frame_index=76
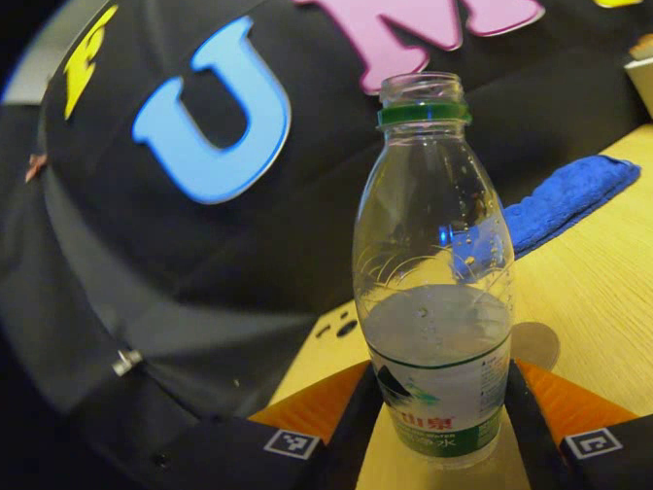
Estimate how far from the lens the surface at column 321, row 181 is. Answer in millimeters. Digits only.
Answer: 513
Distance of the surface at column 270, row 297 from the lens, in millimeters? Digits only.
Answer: 668
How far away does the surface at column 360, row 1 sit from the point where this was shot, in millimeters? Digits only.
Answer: 351
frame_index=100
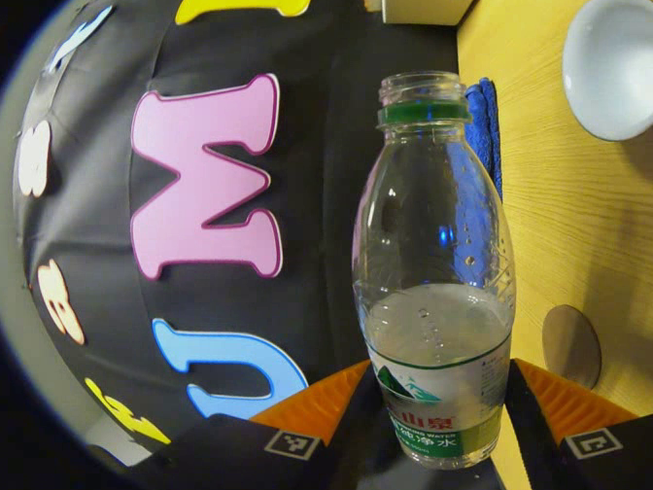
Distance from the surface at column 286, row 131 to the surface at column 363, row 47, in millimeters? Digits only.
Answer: 213
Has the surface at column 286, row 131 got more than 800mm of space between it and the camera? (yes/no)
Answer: no
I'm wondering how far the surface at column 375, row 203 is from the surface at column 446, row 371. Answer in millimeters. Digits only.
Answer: 67
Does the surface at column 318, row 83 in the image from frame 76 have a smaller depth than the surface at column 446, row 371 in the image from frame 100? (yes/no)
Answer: no
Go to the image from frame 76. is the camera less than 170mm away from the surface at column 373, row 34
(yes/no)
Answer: no
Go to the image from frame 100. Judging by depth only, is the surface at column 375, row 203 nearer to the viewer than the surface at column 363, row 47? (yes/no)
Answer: yes
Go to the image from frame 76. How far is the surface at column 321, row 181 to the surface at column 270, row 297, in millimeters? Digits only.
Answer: 308
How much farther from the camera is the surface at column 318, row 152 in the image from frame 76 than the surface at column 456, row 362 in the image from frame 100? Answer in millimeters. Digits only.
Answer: 396
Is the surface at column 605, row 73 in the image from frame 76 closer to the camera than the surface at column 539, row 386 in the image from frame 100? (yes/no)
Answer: no
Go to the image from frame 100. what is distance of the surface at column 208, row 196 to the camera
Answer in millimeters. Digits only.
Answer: 476
